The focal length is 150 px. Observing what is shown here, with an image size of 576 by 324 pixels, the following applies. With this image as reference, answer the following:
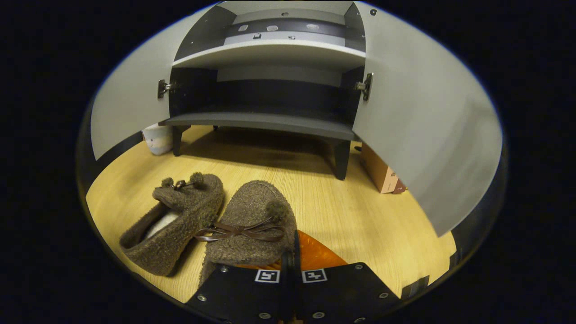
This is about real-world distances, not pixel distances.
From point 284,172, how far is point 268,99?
36.3 cm

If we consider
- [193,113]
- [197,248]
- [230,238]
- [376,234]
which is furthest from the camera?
[193,113]

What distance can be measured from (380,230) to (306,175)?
216 mm

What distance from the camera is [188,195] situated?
153 mm

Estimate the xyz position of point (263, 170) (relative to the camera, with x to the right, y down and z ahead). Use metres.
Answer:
(-0.060, 0.014, 0.338)

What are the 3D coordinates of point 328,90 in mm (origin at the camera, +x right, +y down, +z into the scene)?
(151, -327, 471)

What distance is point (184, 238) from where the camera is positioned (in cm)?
12.1

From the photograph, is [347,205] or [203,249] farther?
[347,205]

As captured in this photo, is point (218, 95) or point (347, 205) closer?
point (347, 205)

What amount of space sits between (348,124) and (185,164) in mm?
461

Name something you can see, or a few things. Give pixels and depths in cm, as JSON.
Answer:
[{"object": "open shoe cabinet", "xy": [261, 121], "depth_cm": 28.9}, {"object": "cardboard box", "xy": [378, 173], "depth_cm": 31.1}]

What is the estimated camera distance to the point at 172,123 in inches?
11.29

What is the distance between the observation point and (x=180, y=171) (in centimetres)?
29.4

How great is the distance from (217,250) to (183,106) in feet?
1.597

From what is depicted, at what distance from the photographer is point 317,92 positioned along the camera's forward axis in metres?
0.479

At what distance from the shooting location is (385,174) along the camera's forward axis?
0.908 ft

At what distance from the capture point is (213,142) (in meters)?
0.454

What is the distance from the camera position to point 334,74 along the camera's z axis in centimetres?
42.8
